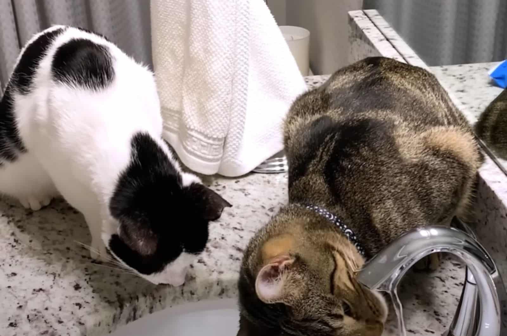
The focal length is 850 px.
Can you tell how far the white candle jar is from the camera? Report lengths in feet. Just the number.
4.6
